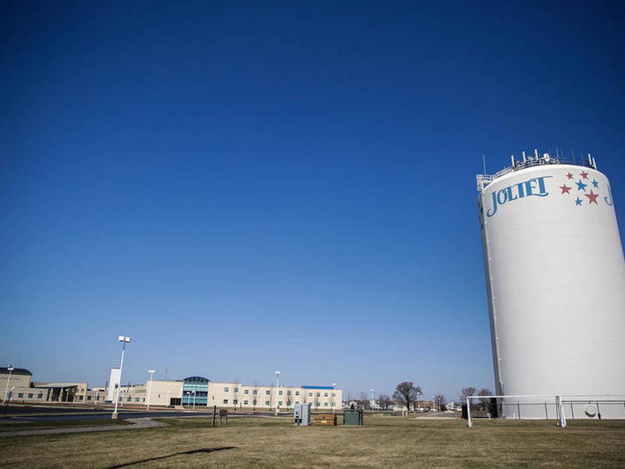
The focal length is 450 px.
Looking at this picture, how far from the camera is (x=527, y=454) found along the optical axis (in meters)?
16.1

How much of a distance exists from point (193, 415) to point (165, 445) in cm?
4440

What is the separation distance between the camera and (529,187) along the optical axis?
4675cm

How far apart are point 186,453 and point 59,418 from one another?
93.7ft

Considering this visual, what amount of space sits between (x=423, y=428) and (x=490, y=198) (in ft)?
94.5

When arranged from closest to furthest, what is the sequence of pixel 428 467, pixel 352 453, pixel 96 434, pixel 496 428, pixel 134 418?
1. pixel 428 467
2. pixel 352 453
3. pixel 96 434
4. pixel 496 428
5. pixel 134 418

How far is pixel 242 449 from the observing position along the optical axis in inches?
724

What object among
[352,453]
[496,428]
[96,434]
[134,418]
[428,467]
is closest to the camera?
[428,467]

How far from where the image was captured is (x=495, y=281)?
4877 centimetres

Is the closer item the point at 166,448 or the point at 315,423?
the point at 166,448

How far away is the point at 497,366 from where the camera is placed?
47.9 meters

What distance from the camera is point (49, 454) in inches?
619

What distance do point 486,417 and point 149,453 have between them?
4508cm

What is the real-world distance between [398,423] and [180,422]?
805 inches

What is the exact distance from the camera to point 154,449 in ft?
58.8

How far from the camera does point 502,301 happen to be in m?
47.0

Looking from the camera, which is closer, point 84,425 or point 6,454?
point 6,454

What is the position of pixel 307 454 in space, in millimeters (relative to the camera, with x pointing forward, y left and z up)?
(16926, 174, -8302)

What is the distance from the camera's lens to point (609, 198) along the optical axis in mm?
46121

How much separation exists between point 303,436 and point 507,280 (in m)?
30.9

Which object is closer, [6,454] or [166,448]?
[6,454]

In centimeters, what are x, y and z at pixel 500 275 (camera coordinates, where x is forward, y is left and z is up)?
(4802, -2031, -439)

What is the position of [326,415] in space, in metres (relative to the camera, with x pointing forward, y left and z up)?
(37.42, -1.21, -15.14)
